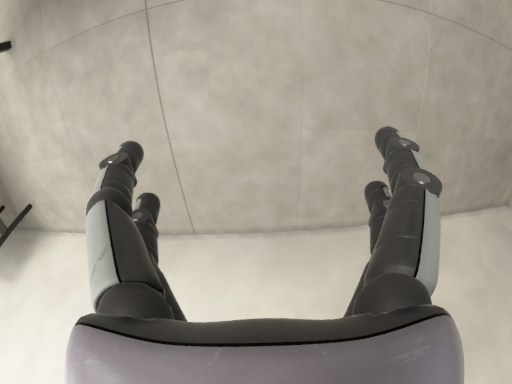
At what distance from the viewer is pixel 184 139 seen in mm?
1035

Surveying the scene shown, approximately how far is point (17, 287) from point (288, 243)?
6.111 ft

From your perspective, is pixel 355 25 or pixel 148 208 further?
pixel 355 25

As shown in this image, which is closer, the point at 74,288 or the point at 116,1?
the point at 116,1

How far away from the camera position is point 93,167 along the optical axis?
1.106 m

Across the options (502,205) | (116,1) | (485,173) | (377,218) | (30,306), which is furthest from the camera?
(502,205)

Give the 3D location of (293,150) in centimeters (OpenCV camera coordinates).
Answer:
(17.0, -18.8, 107.0)

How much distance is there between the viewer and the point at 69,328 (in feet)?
2.687

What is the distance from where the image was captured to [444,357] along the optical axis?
2.3 cm

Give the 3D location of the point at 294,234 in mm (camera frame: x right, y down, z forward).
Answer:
(218, 241, 1334)

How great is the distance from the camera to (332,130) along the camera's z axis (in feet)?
3.314

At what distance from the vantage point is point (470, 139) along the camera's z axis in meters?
0.988

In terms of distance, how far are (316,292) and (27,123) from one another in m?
1.841

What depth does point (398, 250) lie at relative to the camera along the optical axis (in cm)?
4.8

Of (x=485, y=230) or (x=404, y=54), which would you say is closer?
(x=404, y=54)

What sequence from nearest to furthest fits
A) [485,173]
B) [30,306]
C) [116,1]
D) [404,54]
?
[116,1] < [404,54] < [30,306] < [485,173]

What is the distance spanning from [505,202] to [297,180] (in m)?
1.971

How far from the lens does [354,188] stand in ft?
3.909

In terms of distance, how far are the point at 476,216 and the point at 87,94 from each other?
8.415ft

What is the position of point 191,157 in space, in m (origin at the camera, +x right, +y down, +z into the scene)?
(-0.302, -0.161, 1.088)

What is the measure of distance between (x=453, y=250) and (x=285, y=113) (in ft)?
4.162

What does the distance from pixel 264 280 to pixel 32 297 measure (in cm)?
145.6

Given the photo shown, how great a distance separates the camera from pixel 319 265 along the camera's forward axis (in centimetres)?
114.1
